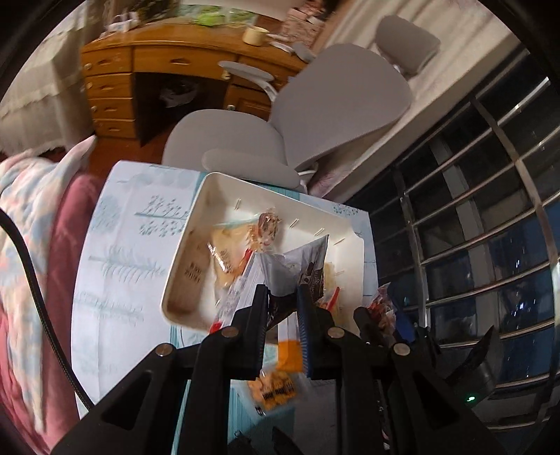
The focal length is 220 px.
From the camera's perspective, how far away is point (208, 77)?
73.5 centimetres

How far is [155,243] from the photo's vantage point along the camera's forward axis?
35.5cm

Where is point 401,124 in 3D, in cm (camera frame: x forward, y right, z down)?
(37.5, 27.2, -25.2)

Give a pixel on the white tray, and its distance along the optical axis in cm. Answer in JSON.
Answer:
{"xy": [182, 252], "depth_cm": 30.8}

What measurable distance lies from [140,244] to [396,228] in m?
0.710

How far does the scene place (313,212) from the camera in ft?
1.350

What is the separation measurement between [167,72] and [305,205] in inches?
36.59

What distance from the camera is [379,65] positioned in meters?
0.415

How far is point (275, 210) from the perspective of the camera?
424 mm

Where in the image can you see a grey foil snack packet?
(301,263)

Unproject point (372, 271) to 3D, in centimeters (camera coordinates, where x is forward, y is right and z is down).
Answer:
(52.0, 24.3, 8.7)

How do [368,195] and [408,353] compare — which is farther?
[368,195]

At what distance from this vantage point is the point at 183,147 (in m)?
0.680

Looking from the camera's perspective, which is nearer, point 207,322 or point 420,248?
point 207,322

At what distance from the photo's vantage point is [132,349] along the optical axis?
0.271m

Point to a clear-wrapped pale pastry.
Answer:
(228, 256)

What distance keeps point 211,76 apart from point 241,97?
185 mm

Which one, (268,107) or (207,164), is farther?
(268,107)

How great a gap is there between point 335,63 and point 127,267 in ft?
2.708

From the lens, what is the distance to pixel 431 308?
466mm

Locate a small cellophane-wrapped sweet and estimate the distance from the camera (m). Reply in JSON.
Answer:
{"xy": [268, 224], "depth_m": 0.395}
